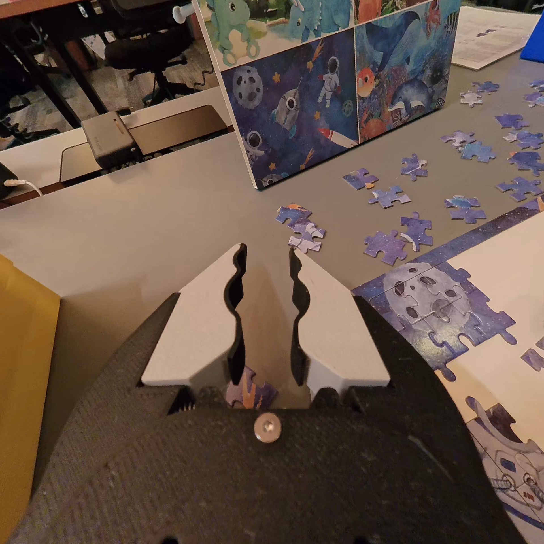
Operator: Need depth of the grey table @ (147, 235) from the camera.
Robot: 25.3 cm.
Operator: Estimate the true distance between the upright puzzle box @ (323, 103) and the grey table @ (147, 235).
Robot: 24.5 cm.
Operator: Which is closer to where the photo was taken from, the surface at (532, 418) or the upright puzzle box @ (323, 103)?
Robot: The surface at (532, 418).
